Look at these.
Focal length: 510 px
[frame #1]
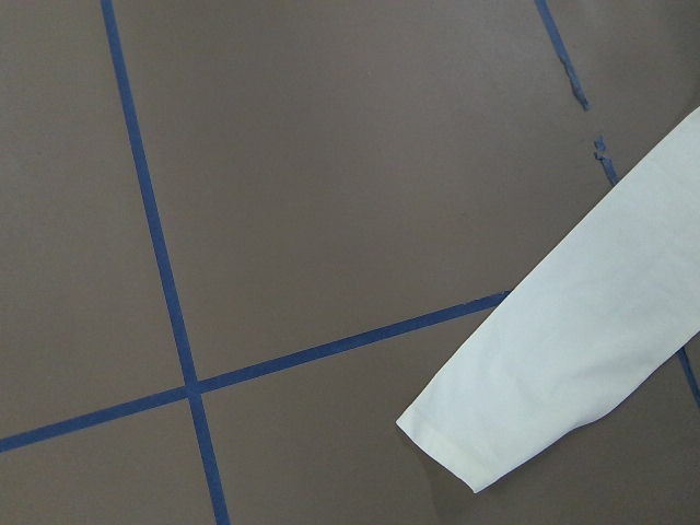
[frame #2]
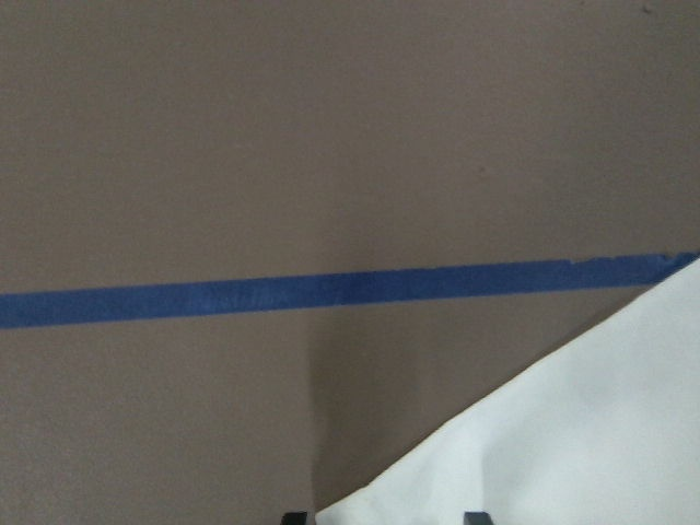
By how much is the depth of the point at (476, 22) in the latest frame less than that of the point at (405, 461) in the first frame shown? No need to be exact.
25 cm

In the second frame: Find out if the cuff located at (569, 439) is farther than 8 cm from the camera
yes

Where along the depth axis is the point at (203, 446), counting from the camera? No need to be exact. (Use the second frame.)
approx. 16 cm

